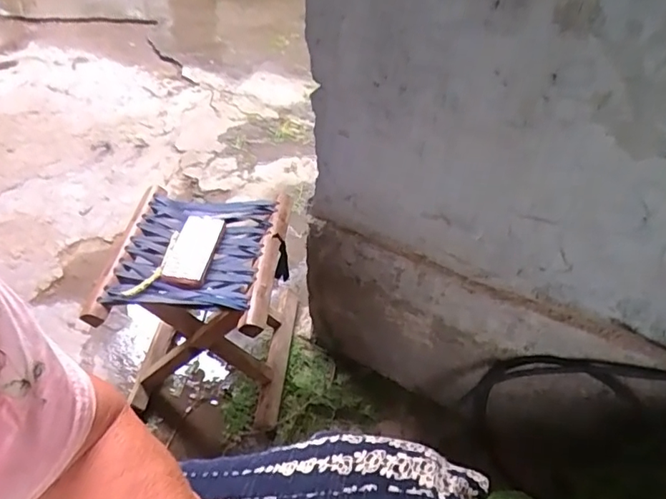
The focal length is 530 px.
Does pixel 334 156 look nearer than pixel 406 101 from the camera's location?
No

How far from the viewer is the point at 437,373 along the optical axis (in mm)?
789

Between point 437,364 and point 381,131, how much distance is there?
1.159ft

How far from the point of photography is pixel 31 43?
68.97 inches

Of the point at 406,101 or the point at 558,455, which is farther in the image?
the point at 558,455

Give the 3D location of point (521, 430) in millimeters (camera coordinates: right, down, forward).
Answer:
(255, 246, 740)

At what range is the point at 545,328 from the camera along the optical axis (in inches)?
25.41

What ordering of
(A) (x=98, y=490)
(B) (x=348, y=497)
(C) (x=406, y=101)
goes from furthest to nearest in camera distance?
(C) (x=406, y=101), (B) (x=348, y=497), (A) (x=98, y=490)

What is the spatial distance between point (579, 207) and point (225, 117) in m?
1.062

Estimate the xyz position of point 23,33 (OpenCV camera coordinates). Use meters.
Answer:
(-1.092, -0.762, 1.831)

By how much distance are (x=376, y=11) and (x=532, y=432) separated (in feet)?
1.870

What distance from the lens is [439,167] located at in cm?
62.7

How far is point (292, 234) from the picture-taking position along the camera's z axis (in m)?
1.096

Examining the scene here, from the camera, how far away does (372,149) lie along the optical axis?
64.5 centimetres

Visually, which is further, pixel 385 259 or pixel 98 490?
pixel 385 259

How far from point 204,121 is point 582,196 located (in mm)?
1101

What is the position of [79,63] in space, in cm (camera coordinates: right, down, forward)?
(-79.1, -58.1, 162.2)

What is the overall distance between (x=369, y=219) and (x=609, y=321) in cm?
30.4

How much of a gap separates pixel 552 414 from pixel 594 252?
246mm

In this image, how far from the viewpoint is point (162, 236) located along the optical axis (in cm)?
74.3

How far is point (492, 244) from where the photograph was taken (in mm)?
642

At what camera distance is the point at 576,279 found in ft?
1.989

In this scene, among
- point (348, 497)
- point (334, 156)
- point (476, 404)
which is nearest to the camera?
point (348, 497)
